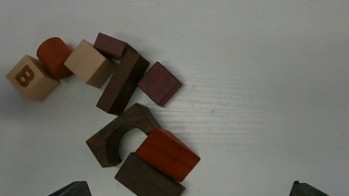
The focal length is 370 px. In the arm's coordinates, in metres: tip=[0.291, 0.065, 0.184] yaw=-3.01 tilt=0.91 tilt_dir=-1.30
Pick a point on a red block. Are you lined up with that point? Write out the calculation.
Red block: at (167, 154)
Spot straight below the gripper: (226, 171)
Error right in the picture ~ -0.050 m
Error up in the picture ~ 0.016 m
Picture right, in the arm's axes = (cos(yaw), sin(yaw)) = (cos(-3.01), sin(-3.01)) = (-0.991, -0.131)
Picture up, in the arm's axes = (-sin(yaw), cos(yaw)) = (0.131, -0.991)
Move = error right * picture right + error up * picture up = -0.050 * (-0.991, -0.131) + 0.016 * (0.131, -0.991) = (0.052, -0.009) m
New position = tip + move = (0.291, 0.065) + (0.052, -0.009) = (0.343, 0.056) m
Length of the move = sqrt(0.052**2 + (-0.009)**2) = 0.053 m
Lined up (within 0.02 m)? 0.053 >= 0.02, so no
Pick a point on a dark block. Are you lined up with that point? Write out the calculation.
Dark block: at (150, 183)
Spot straight below the gripper: (226, 171)
Error right in the picture ~ -0.067 m
Error up in the picture ~ -0.010 m
Picture right, in the arm's axes = (cos(yaw), sin(yaw)) = (cos(-3.01), sin(-3.01)) = (-0.991, -0.131)
Picture up, in the arm's axes = (-sin(yaw), cos(yaw)) = (0.131, -0.991)
Move = error right * picture right + error up * picture up = -0.067 * (-0.991, -0.131) + (-0.010) * (0.131, -0.991) = (0.065, 0.019) m
New position = tip + move = (0.291, 0.065) + (0.065, 0.019) = (0.356, 0.084) m
Length of the move = sqrt(0.065**2 + 0.019**2) = 0.068 m
Lined up (within 0.02 m)? 0.068 >= 0.02, so no
